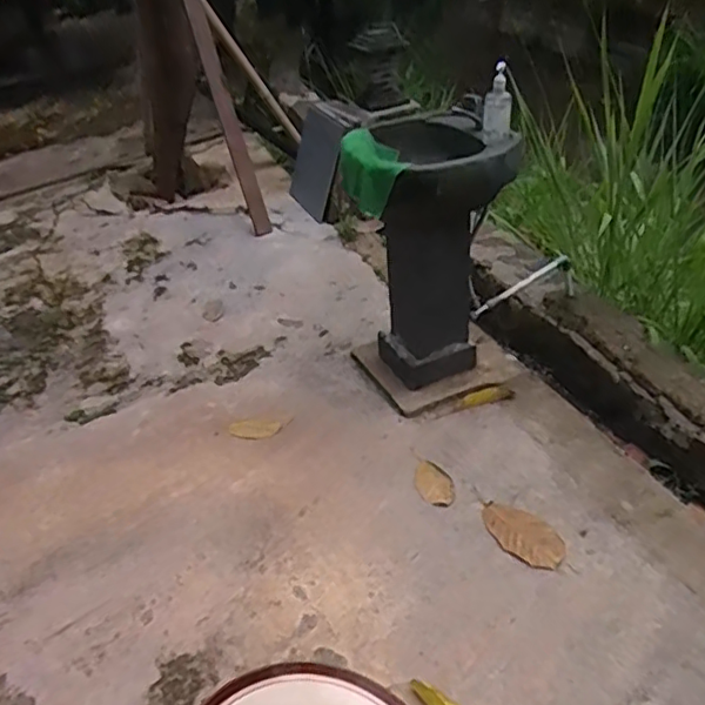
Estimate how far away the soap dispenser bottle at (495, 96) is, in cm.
176.4
